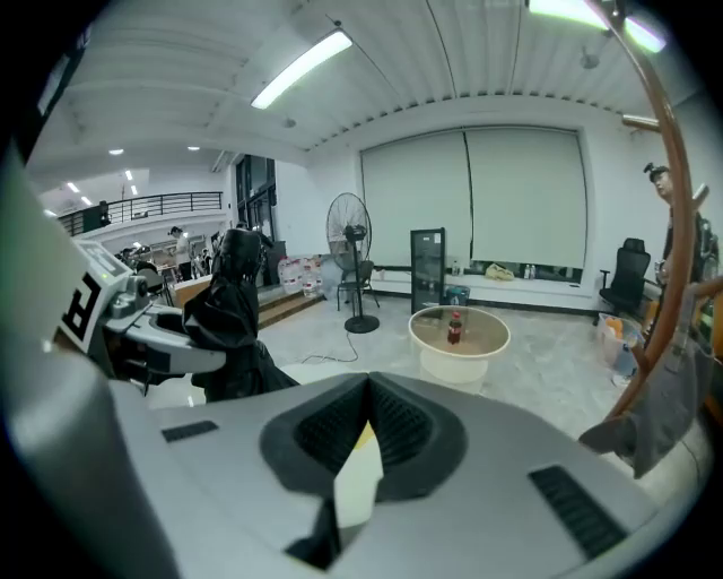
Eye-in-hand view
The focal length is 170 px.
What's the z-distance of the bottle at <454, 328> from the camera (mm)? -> 769 mm
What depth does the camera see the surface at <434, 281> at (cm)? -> 193.6 cm
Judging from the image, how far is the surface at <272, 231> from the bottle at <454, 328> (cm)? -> 540.0 cm
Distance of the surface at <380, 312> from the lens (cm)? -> 233.3 cm
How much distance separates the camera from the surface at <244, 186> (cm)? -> 496.3 cm
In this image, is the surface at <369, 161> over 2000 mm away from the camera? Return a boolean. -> true
